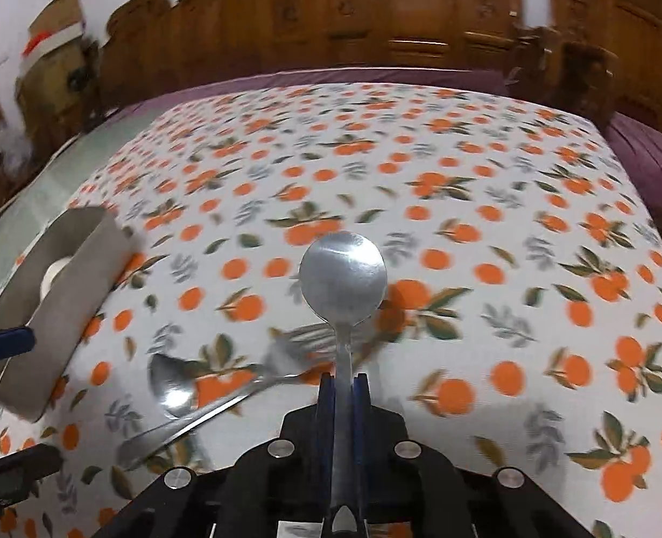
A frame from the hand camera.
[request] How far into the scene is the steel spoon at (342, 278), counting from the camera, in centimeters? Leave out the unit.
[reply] 16.1
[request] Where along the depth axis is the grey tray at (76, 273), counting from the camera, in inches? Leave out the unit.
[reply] 8.8
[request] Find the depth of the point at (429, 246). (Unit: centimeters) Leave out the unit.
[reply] 25.2
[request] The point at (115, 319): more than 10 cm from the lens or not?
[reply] yes
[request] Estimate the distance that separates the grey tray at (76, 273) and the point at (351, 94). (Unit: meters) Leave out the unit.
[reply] 0.480
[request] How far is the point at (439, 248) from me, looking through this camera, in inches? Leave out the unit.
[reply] 9.8
